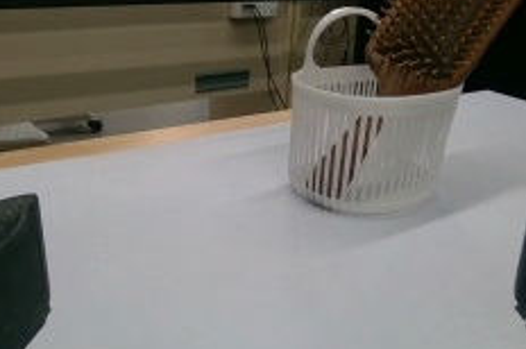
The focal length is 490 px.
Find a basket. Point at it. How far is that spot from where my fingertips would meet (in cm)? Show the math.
Where the fingertips would meet: at (269, 214), depth ≈ 11.4 cm
Basket: at (368, 139), depth ≈ 34.3 cm
Forward = object depth - fingertip depth = 34.3 - 11.4 = 22.9 cm
Right of the fingertips ≈ 8.8 cm
Down from the fingertips ≈ -3.7 cm
Total distance = √(forward² + right² + down²) = √(22.9² + 8.8² + (-3.7)²) = 24.8 cm
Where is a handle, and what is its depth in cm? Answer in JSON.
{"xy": [341, 12], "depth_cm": 38.9}
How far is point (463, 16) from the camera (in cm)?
36.0
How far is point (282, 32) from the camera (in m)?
1.731
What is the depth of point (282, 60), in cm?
177.7
